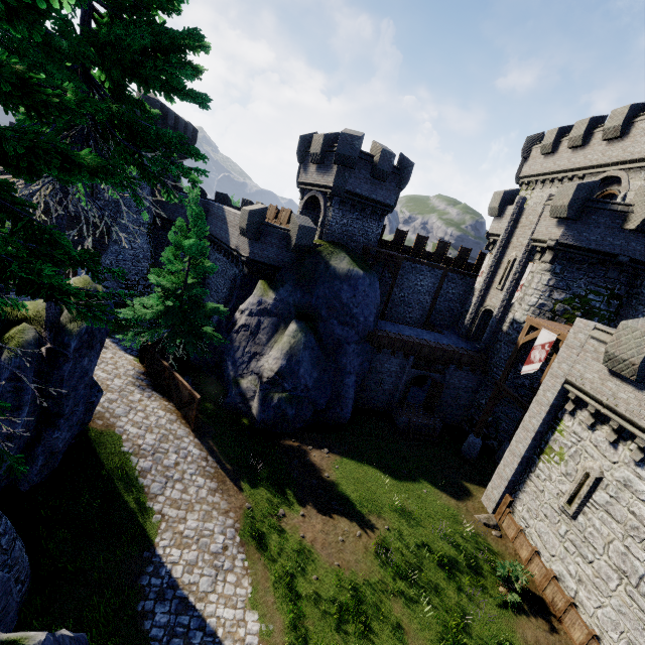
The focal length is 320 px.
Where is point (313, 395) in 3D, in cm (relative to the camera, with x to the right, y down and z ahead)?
(-52, 441, 1945)

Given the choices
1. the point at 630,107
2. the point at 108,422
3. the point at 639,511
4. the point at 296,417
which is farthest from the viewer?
the point at 630,107

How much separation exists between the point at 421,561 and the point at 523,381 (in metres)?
13.4

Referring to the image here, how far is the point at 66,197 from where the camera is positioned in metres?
7.35

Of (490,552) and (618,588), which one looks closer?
(618,588)

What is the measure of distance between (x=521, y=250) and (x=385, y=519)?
61.4 feet

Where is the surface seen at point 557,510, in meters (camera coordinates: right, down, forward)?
(10.14, 8.10, 13.89)

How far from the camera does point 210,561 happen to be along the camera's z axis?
1133 cm

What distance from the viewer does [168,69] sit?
674 cm

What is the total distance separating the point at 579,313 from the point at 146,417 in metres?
24.4

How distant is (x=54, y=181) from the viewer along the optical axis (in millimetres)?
6980

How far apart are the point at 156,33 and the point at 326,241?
16362mm

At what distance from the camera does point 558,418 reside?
14.8 meters

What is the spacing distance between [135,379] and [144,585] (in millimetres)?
9556

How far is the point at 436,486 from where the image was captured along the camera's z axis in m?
17.8

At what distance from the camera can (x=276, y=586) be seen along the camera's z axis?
1132 centimetres

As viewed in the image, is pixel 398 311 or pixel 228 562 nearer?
pixel 228 562

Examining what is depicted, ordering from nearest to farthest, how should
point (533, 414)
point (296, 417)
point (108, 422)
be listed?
point (108, 422) → point (533, 414) → point (296, 417)

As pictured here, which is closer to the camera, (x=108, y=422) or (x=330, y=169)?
(x=108, y=422)

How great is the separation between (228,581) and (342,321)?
46.1ft

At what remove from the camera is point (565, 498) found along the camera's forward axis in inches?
533

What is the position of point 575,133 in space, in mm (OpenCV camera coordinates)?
(18936, -14117, 24094)

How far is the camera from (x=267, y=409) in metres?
18.9
